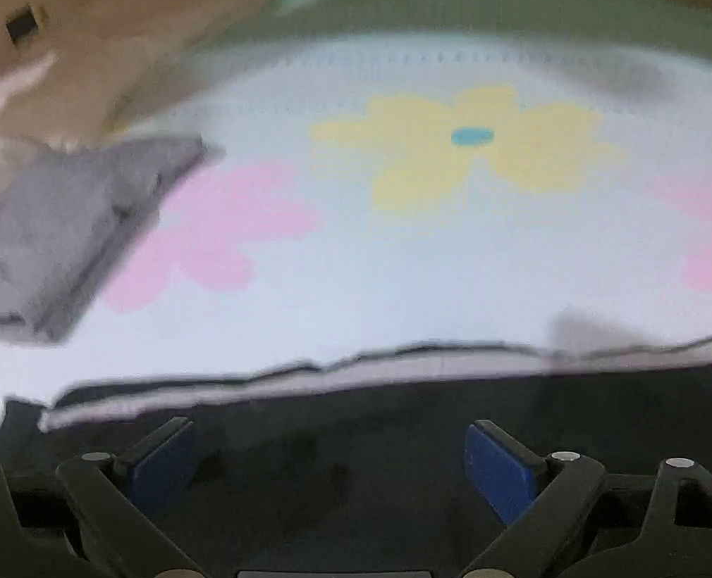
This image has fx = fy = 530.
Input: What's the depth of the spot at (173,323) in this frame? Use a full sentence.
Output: The distance from the camera to the spot at (173,323) is 39.6cm.
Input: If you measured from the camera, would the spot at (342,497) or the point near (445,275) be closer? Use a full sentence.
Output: In the depth comparison of the spot at (342,497) and the point near (445,275), the closer one is the spot at (342,497).
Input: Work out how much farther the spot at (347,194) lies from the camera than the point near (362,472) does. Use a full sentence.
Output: The additional distance from the camera to the spot at (347,194), beyond the point near (362,472), is 20.6cm.
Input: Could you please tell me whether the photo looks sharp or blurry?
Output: Somewhat blurry
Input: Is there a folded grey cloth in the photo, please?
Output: Yes, there is a folded grey cloth on the left side.
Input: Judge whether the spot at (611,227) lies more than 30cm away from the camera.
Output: Yes
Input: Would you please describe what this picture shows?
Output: A gripper with blue pads faces a white surface printed with pink and yellow flowers, with a folded grey cloth lying on the left and a dark area in front.
